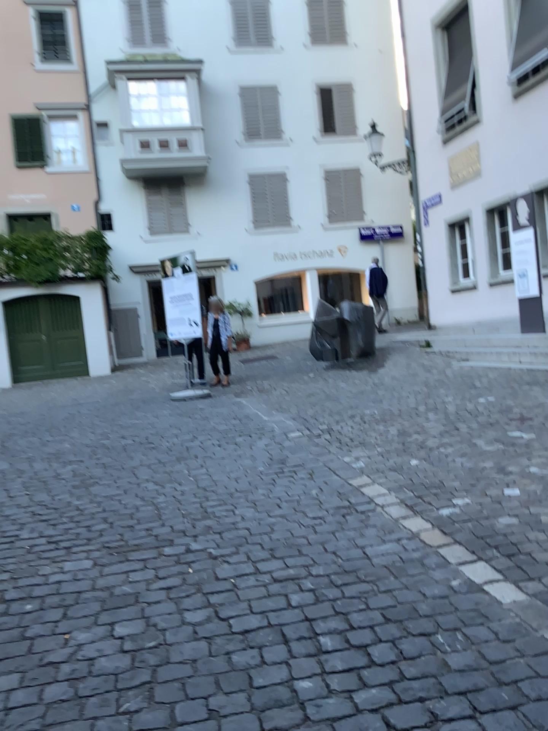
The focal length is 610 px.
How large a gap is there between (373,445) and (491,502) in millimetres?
1527

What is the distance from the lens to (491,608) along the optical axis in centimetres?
238

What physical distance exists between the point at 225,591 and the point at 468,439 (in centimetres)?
264

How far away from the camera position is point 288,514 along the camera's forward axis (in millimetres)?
3623

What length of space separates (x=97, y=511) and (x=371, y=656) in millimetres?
2346

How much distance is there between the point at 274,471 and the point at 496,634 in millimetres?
2476

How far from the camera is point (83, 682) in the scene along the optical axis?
2129mm

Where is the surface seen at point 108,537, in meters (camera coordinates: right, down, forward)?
(-0.94, 1.03, 3.48)

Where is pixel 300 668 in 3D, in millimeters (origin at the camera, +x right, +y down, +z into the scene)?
(94, 1085, 2119)

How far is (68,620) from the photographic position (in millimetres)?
2561

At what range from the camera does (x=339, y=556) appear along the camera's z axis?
2.96 metres

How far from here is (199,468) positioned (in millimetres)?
4785

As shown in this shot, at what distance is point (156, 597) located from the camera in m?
2.70

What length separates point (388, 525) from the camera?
10.8ft

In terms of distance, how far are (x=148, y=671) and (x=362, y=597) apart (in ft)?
3.01

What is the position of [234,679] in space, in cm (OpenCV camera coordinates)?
(-13, 111, 208)

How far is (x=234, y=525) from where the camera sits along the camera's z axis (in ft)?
11.5
